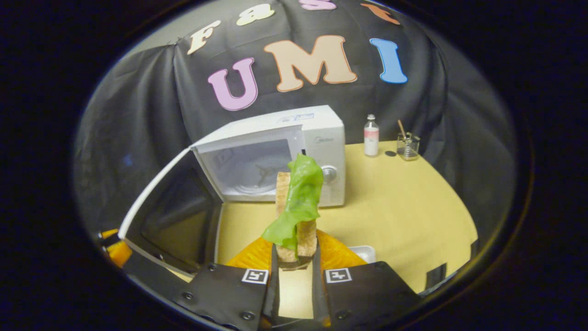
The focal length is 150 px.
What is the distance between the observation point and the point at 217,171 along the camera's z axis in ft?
1.448

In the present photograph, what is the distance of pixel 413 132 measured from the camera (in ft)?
1.893

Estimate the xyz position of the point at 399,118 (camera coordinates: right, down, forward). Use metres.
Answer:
(0.517, -0.286, 0.552)

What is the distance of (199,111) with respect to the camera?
66.5 cm

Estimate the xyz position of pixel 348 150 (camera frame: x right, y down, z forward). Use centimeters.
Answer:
(24.8, -9.8, 64.5)

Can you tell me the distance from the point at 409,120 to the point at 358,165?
0.432 metres

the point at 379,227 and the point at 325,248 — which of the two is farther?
the point at 379,227

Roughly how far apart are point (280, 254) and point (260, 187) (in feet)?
1.186

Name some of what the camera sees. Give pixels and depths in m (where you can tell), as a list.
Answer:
- white tray (362, 252): 0.233 m
- bottle (370, 137): 0.520 m
- green lettuce leaf (299, 198): 0.115 m
- white microwave oven (328, 138): 0.272 m
- wire holder (407, 146)

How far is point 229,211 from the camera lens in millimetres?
431

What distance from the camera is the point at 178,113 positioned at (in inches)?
24.81

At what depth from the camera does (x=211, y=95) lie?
60.3 cm

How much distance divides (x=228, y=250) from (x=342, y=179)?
35.8 cm

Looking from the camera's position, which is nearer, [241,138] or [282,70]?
[241,138]

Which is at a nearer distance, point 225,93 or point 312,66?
point 312,66

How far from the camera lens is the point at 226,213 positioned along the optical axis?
0.424 metres

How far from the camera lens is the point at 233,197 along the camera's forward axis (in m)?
0.447

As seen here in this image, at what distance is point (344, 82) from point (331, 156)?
462 millimetres
